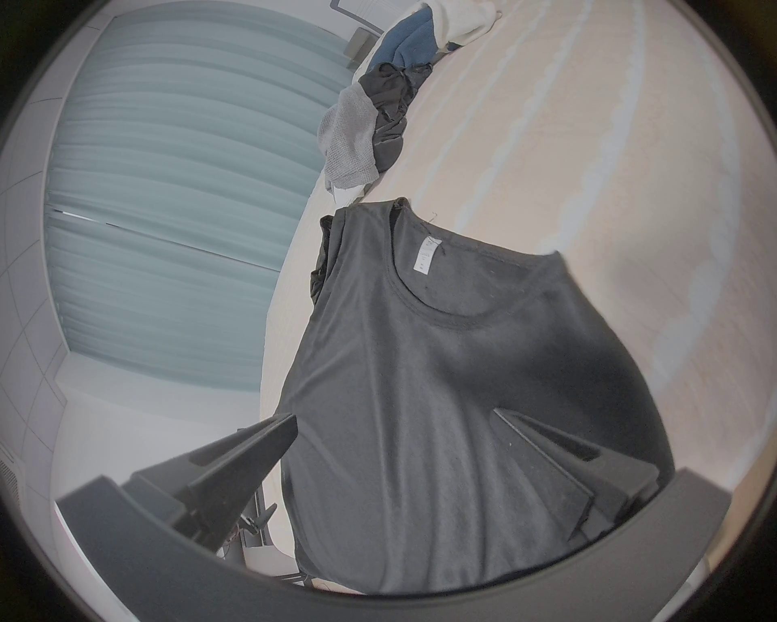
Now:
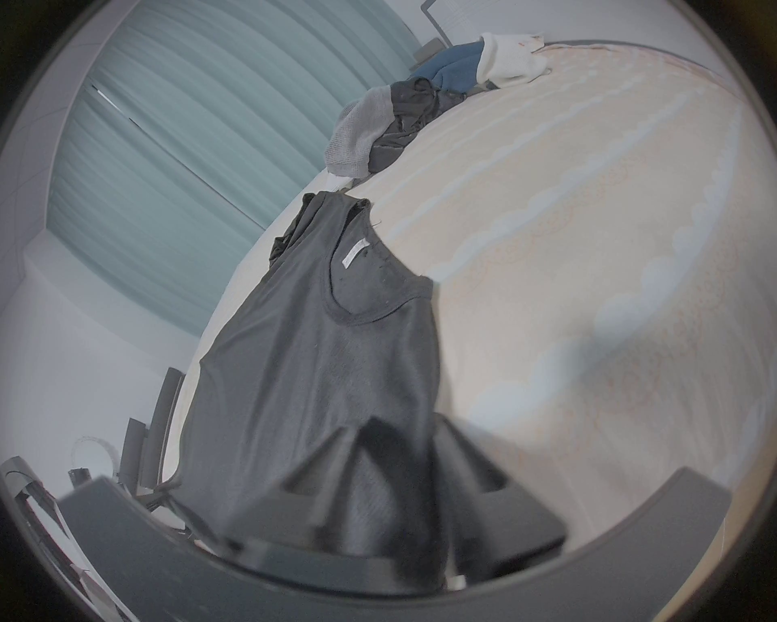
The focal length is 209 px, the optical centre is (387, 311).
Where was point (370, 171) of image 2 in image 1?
[380, 171]
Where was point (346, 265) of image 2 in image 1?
[424, 270]
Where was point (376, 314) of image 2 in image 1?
[507, 308]
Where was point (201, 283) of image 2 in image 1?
[238, 343]
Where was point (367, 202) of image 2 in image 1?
[404, 200]
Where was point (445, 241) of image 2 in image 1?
[538, 212]
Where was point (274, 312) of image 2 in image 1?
[352, 346]
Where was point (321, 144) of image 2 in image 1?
[297, 171]
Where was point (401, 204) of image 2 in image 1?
[450, 189]
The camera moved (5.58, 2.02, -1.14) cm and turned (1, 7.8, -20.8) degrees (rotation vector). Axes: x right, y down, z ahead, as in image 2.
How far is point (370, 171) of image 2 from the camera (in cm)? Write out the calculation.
In image 1: (380, 171)
Lens distortion: too large to triangulate
Depth by eye: about 30.8 cm
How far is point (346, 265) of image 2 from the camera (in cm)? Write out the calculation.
In image 1: (424, 270)
Lens distortion: small
Without the rotation = (424, 270) rotated by (-1, -7.8, 20.8) degrees = (407, 285)
Parallax in x = 407 - 346 = 61 px
Pixels from centre = 407 - 387 = 20 px
Depth = (focal length * move right - pixels from centre * move ahead) / parallax = (209 * 5.58 - 20 * (-1.14)) / 61 = (1166.22 - (-22.8)) / 61 = 1189.02 / 61 = 19.5 cm
